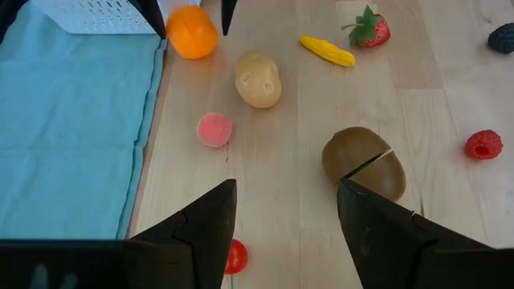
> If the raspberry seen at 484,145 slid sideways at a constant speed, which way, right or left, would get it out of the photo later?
left
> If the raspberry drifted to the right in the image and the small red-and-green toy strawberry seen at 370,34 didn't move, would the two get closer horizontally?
no
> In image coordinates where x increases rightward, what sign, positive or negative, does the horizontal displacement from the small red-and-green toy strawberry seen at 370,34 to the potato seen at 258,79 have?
negative
